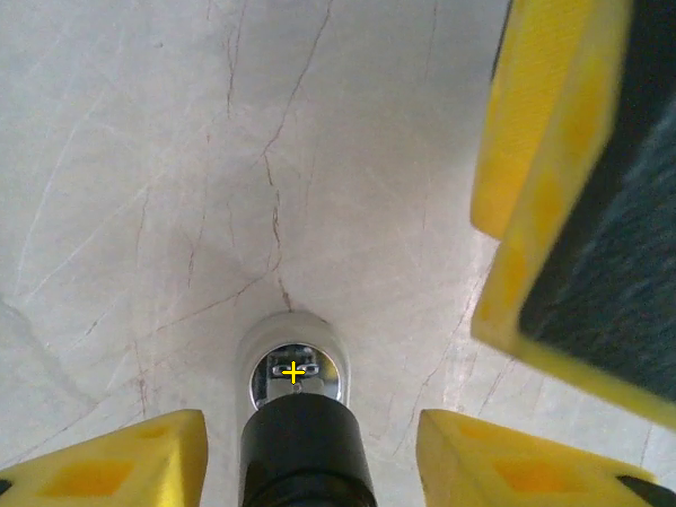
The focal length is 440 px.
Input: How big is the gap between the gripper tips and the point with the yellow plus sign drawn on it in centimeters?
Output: 4
